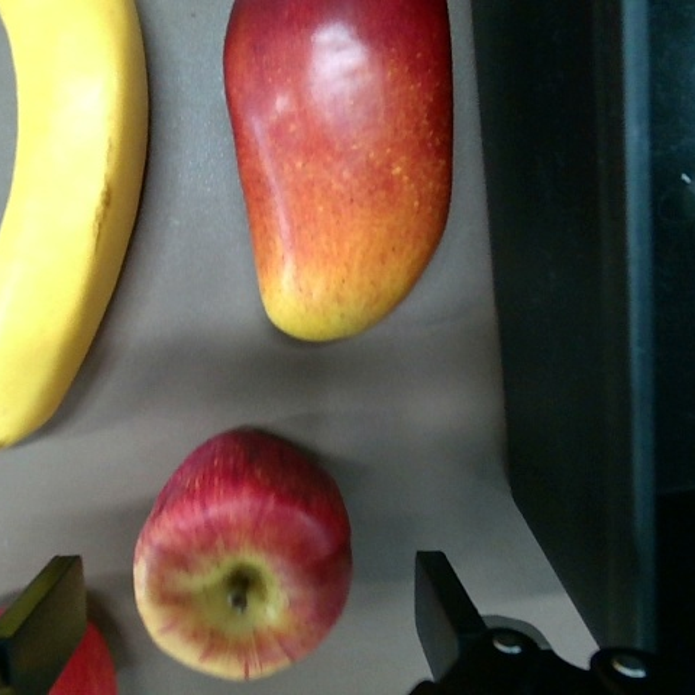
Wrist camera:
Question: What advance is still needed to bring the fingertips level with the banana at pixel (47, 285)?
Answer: About 1.1 cm.

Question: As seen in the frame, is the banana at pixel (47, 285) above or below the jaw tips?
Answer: Above.

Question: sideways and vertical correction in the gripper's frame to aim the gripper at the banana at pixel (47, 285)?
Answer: Left: 6.2 cm, up: 8.2 cm.

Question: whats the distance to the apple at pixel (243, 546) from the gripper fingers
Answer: About 1.0 cm.

